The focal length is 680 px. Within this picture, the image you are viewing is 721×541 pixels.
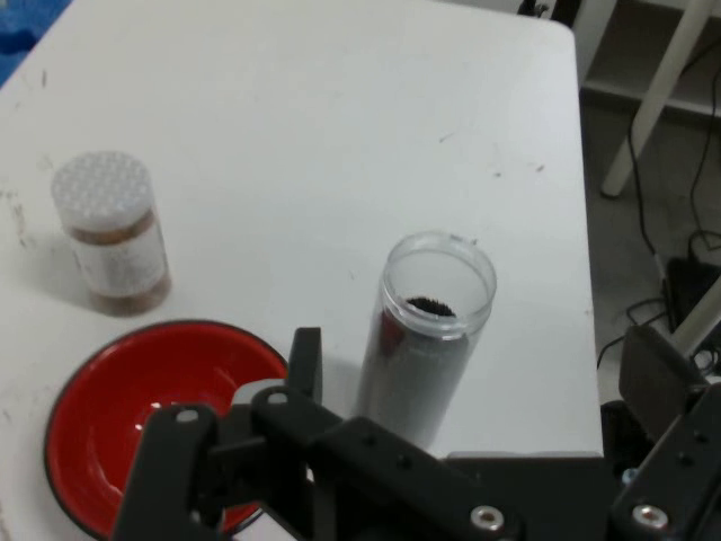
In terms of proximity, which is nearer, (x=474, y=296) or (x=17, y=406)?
(x=474, y=296)

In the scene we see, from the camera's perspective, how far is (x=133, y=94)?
2.310 ft

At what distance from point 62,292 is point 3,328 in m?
0.05

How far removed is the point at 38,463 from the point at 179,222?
23.1 cm

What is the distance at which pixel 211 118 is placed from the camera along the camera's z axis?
69.2 centimetres

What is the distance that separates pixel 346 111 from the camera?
28.45 inches

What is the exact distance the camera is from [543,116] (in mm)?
749

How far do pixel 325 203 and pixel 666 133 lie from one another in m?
1.27

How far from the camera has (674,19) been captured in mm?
1552

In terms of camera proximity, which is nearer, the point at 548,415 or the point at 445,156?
the point at 548,415

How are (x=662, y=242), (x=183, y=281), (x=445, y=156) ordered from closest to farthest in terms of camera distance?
1. (x=183, y=281)
2. (x=445, y=156)
3. (x=662, y=242)

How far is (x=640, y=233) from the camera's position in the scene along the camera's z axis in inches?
55.78

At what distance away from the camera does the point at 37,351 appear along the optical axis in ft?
1.68

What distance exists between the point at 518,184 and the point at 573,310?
0.502 ft

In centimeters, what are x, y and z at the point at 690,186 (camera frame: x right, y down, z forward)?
(72.7, -18.4, 152.2)

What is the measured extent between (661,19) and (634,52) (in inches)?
6.72

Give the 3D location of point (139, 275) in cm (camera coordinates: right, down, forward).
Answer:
(-16.3, 0.4, 50.3)

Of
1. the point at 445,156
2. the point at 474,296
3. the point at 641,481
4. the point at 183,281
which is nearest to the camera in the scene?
the point at 641,481

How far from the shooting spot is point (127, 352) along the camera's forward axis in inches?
17.95

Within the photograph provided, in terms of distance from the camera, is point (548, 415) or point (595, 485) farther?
point (548, 415)

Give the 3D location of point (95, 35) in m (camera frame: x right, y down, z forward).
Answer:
(-0.294, -0.259, 0.761)

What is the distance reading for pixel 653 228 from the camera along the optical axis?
1.43 m

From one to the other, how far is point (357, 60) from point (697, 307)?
26.47 inches
